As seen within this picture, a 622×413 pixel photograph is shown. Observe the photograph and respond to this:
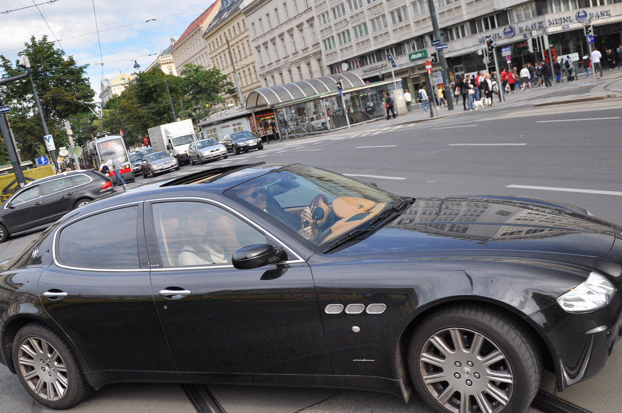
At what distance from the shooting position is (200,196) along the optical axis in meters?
3.95

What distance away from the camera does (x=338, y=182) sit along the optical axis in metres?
4.61

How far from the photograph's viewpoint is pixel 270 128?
53.1 meters

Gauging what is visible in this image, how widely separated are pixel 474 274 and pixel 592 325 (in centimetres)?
60

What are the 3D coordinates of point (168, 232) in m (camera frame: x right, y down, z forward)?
(-0.93, 0.17, 4.00)

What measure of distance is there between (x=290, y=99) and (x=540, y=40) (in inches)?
790

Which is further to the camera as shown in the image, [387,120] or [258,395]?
[387,120]

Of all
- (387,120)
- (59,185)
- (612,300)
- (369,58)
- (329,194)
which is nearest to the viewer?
(612,300)

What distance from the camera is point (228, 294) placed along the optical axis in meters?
3.61

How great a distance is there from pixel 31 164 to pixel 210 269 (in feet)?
180

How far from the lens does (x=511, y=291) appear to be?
2.85m

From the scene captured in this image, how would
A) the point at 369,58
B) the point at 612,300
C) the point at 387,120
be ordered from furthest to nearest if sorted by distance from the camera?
the point at 369,58 → the point at 387,120 → the point at 612,300

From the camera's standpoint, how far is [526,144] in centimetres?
1386

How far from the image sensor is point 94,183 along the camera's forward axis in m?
19.1

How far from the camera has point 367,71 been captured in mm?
66872

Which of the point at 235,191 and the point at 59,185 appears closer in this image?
the point at 235,191

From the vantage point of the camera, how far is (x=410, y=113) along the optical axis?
46241 millimetres

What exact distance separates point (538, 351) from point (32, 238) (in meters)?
17.1

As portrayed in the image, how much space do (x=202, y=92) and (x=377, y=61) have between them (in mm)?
25331

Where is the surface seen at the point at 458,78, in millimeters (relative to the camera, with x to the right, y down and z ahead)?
(13582, -11783, 55551)

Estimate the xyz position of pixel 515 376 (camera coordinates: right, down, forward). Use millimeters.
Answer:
(995, 825, 2899)

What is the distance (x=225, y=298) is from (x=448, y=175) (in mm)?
9058

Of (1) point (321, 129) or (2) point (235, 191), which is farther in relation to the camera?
(1) point (321, 129)
